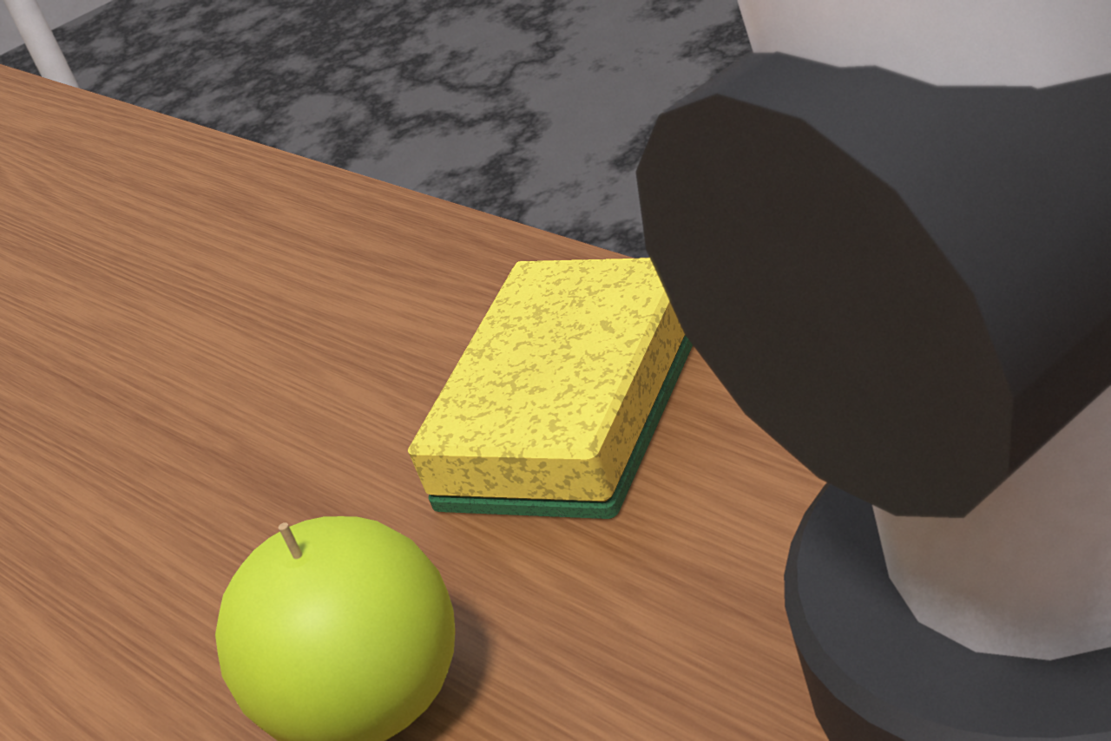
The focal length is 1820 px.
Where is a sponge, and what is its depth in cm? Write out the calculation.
Pixel: (555, 393)
Edges: (465, 350), (653, 433)
Span in pixels = √((653 − 465)² + (433 − 350)²) = 206 px
Real span ≈ 6.4 cm
Distance = focal length × real span ÷ span in pixels = 1820 × 6.4 ÷ 206 = 56.5 cm
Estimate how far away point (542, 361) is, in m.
0.538
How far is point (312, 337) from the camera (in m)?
0.632
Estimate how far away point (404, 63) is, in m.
2.883
